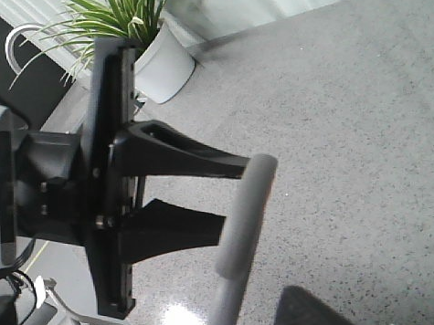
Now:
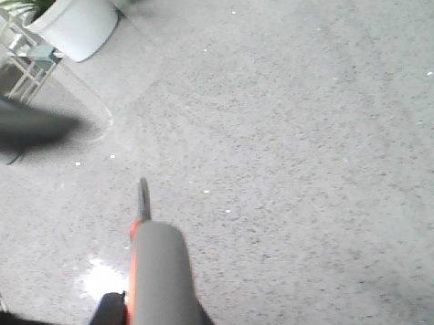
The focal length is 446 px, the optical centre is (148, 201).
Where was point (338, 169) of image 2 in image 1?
[402, 163]
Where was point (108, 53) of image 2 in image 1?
[187, 93]
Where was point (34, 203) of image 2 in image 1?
hidden
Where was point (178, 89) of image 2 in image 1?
[255, 115]
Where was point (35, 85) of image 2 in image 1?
hidden
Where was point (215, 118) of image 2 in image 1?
[290, 135]
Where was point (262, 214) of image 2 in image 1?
[338, 205]
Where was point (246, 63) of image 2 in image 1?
[315, 88]
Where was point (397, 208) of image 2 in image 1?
out of view
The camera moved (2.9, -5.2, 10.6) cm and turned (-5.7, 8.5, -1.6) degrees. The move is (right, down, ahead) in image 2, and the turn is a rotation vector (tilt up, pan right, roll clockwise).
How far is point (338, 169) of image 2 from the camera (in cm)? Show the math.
Match in image 1: (402, 163)
Lens distortion: small
Corrected for the turn = (402, 163) rotated by (5.7, -8.5, 1.6) degrees = (325, 128)
Shift in y = 128 − 169 = -41 px
Pixels from centre = 128 − 201 = -73 px
Depth = (focal length × move down − pixels from centre × move ahead) ÷ shift = (446 × (-5.2) − (-73) × 10.6) ÷ (-41) = (-2319.2 − (-773.8)) ÷ (-41) = -1545.4 ÷ (-41) = 37.7 cm
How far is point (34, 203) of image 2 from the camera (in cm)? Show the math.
Match in image 1: hidden, so can't triangulate
Depth ≈ 76.0 cm
